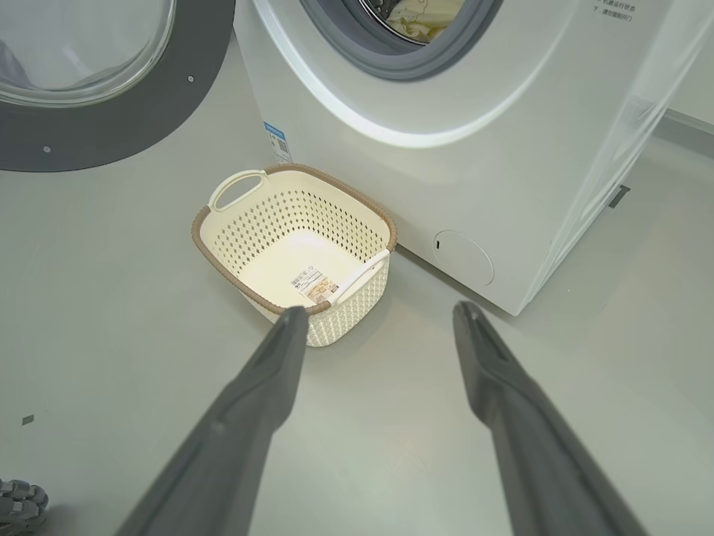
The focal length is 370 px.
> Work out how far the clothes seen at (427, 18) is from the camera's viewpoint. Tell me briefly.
Looking through the camera, the clothes seen at (427, 18) is about 0.531 m away.
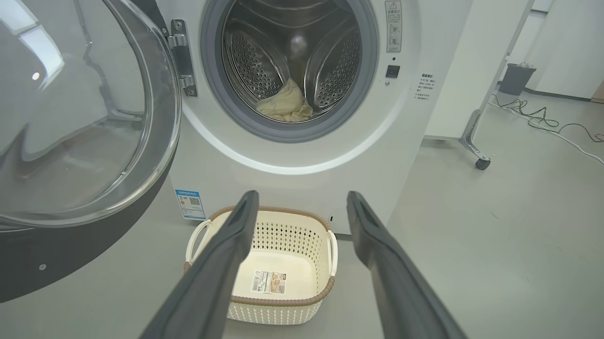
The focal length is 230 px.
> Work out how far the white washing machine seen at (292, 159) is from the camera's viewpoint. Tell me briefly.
Looking through the camera, the white washing machine seen at (292, 159) is about 0.552 m away.
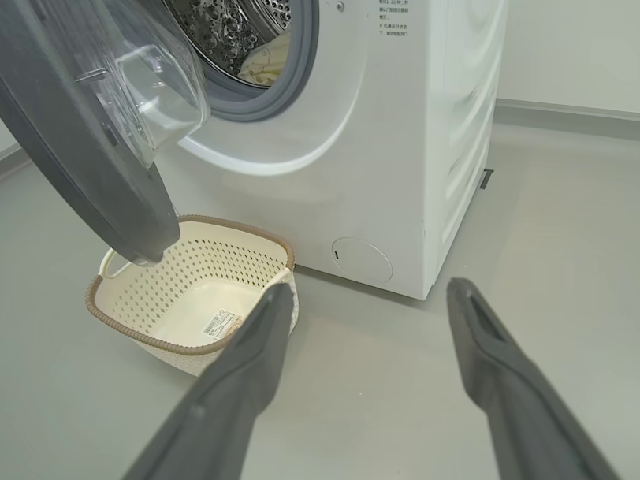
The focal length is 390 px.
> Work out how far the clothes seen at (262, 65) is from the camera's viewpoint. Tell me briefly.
Looking through the camera, the clothes seen at (262, 65) is about 0.675 m away.
